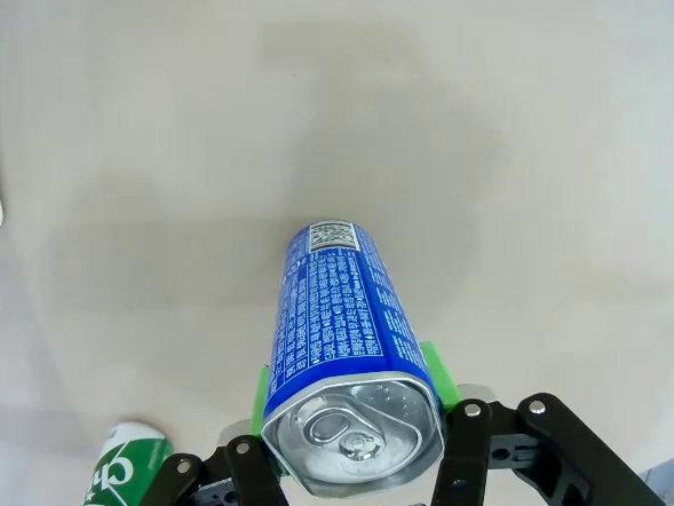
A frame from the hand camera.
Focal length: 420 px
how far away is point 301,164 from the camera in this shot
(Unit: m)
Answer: 0.206
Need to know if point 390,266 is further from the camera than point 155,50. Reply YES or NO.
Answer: YES
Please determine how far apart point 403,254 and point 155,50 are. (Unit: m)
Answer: 0.172
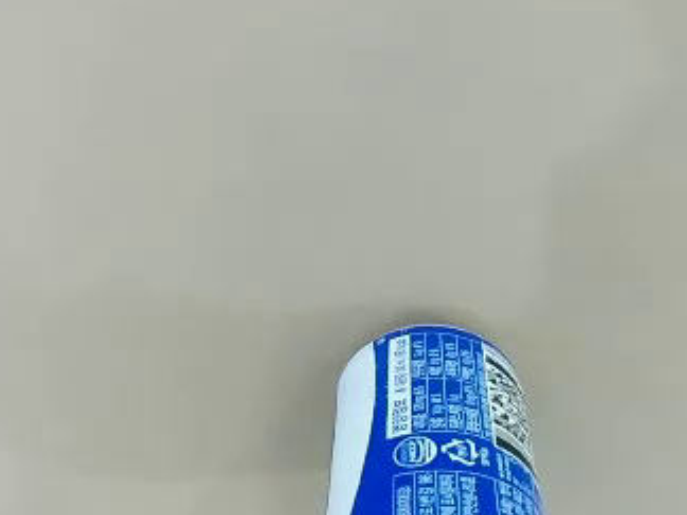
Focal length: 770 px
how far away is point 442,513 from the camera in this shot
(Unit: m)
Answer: 0.143
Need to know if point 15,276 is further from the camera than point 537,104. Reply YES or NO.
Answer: YES
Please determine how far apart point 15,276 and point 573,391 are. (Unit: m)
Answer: 0.177
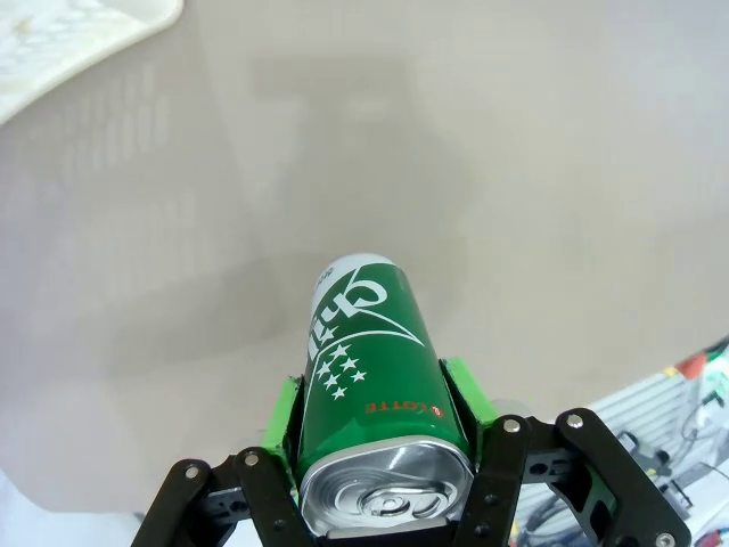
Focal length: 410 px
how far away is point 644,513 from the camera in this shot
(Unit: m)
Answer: 0.075
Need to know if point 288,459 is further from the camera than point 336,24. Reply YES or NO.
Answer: NO
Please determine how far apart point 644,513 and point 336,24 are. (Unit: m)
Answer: 0.242
